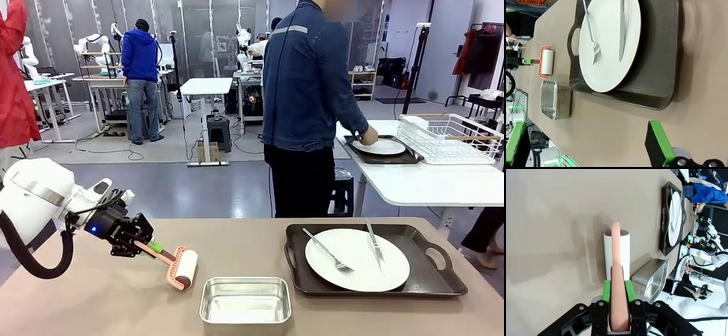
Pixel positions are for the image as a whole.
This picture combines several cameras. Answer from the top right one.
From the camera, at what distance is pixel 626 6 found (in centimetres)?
41.7

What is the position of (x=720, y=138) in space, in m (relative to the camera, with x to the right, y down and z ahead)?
(0.142, 0.075, 0.261)

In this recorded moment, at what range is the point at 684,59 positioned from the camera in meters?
0.32

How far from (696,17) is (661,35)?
7.5cm

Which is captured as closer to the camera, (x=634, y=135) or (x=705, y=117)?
(x=705, y=117)

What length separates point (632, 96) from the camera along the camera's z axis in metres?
0.41

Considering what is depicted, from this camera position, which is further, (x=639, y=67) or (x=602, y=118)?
(x=602, y=118)

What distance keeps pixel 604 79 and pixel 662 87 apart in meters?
0.16

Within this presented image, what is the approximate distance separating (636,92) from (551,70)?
542 millimetres

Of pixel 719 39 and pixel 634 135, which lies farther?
pixel 634 135

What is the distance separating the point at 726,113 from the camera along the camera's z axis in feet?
0.85

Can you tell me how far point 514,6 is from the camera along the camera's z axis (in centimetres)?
304.3

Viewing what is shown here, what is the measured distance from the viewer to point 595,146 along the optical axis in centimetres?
52.6

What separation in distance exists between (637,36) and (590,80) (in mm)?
188

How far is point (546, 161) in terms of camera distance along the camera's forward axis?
104.3 cm

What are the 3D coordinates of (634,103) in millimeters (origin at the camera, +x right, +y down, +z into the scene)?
(32, 35, 381)

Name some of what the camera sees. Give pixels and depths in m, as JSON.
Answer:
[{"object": "white plate", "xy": [611, 36], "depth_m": 0.474}, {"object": "small steel pan", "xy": [555, 99], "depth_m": 0.650}, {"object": "dark tray", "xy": [662, 26], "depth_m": 0.361}]

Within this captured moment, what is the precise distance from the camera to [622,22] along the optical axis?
1.390 feet
